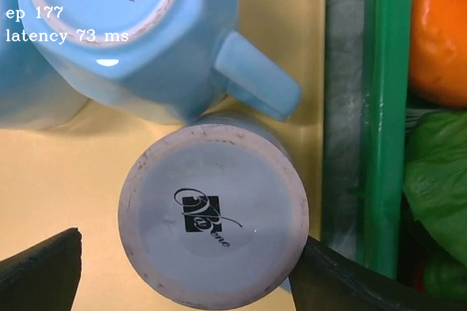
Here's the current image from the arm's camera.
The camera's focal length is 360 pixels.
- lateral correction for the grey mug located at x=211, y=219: Right
